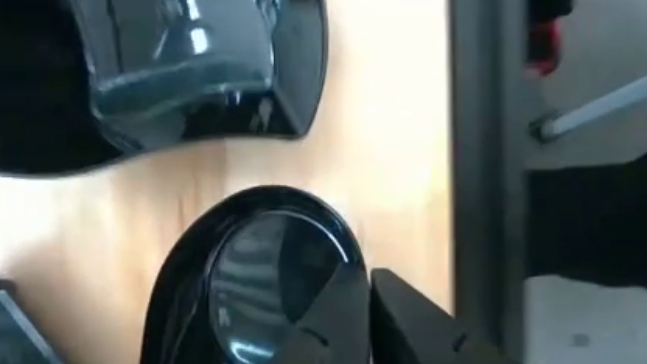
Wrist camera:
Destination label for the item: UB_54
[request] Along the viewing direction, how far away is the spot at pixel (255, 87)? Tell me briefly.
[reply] Close to 12.8 cm.
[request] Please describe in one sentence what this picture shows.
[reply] The picture shows a close view of glossy black items on a light wooden surface, with dark gripper fingers at the bottom and a floor visible beyond the dark edge on the right.
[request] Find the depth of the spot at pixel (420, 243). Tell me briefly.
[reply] About 14.6 cm.
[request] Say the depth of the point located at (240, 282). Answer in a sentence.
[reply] It's 12.2 cm away.
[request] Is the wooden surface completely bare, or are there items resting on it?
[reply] The wooden surface has items resting on it.
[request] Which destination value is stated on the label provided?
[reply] The stated destination value is UB_54.
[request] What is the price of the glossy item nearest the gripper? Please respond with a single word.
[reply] Unknown
